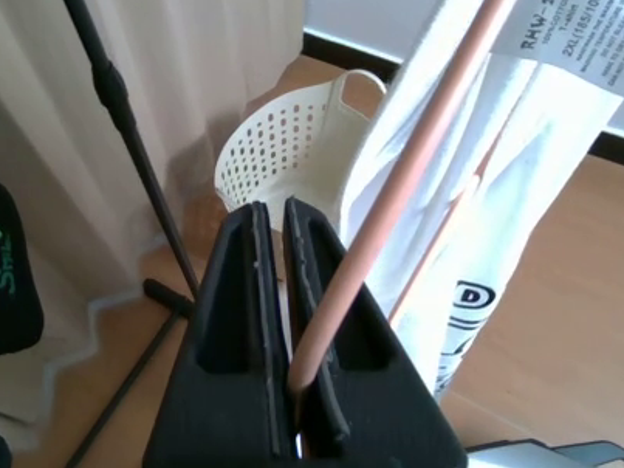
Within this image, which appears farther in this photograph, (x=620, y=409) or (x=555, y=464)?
(x=620, y=409)

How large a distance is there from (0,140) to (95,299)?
60.9 centimetres

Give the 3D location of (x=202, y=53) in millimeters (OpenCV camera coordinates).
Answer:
(-246, -402, 1098)

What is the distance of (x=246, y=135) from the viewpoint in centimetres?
121.7

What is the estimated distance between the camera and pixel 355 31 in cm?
166.0

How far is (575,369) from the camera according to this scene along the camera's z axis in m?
1.205

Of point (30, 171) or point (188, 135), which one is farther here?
point (188, 135)

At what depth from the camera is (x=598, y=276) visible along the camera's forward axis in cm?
133.2

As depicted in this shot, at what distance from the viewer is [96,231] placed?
3.397ft

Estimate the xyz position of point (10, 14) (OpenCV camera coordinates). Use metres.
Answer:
(-0.409, -0.300, 0.630)

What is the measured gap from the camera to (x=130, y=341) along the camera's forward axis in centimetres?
123.5

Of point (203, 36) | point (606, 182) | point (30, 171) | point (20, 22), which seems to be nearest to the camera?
point (20, 22)

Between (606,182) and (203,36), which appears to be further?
(606,182)

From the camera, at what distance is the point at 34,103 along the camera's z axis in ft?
2.452

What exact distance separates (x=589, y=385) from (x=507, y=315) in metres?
0.214

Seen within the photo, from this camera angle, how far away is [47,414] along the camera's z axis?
44.47 inches

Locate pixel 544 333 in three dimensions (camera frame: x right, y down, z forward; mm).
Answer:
(534, 235, 1256)

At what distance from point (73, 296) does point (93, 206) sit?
28.3 cm

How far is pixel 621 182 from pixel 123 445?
4.780ft

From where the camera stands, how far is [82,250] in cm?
105.1

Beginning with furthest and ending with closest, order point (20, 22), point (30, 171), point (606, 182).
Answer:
point (606, 182), point (30, 171), point (20, 22)

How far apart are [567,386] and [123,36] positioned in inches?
45.87

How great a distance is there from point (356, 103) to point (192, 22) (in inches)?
17.94
